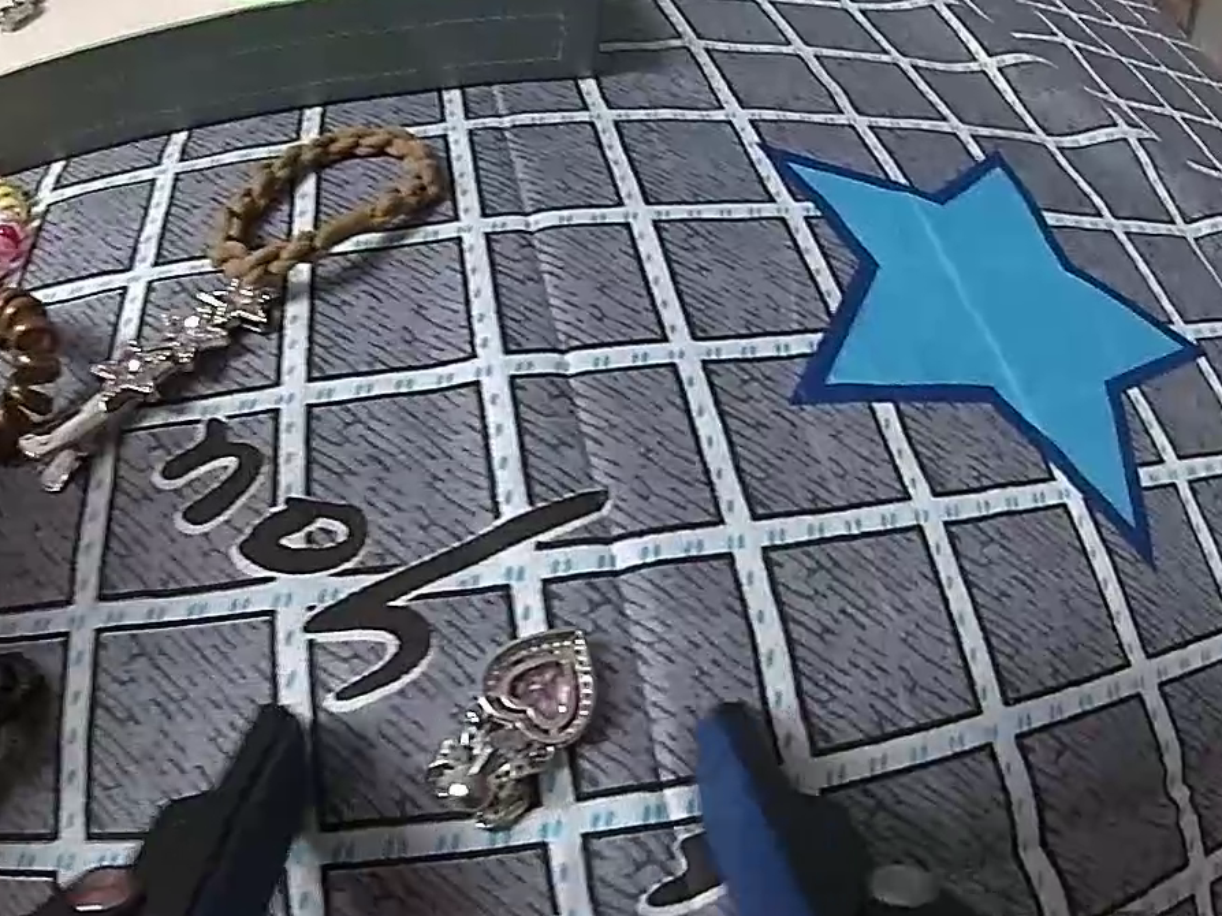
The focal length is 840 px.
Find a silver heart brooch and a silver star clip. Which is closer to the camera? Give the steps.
Silver heart brooch: at (528, 721), depth ≈ 12.8 cm
Silver star clip: at (172, 360), depth ≈ 15.9 cm
Comparison: 12.8 < 15.9
Closer: silver heart brooch
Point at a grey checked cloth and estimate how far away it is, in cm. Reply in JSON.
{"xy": [863, 540], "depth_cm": 14.3}
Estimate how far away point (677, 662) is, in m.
0.133
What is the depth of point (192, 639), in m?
0.135
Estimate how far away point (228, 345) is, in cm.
16.9
